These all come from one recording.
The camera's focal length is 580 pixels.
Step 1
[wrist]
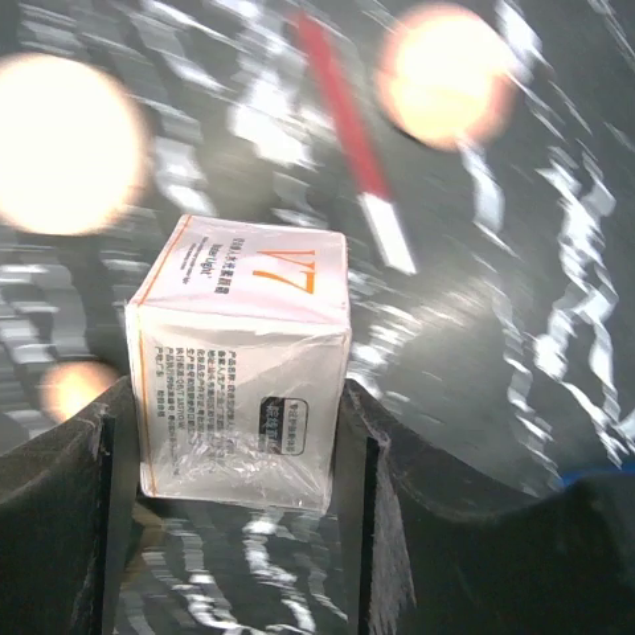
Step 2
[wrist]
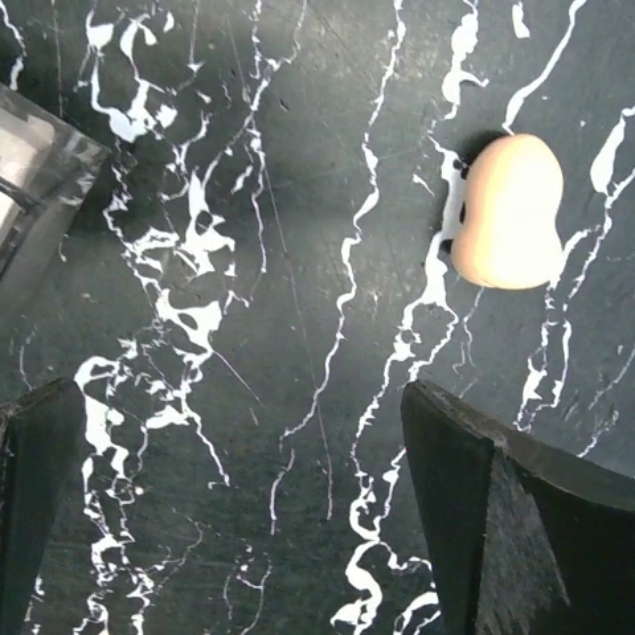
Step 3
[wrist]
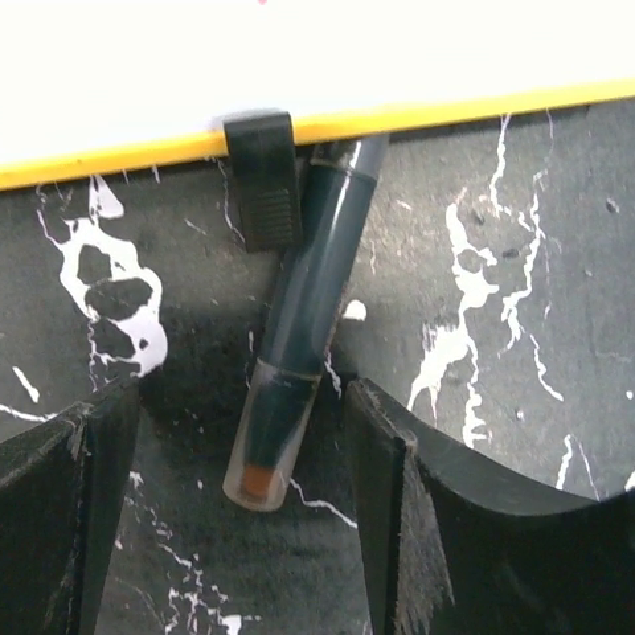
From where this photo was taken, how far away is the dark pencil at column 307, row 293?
I'd say 13.7 cm.

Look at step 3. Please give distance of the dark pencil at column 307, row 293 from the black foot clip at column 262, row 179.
Around 3.1 cm, point to point.

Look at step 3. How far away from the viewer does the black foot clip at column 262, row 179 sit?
It's roughly 11.8 cm from the lens.

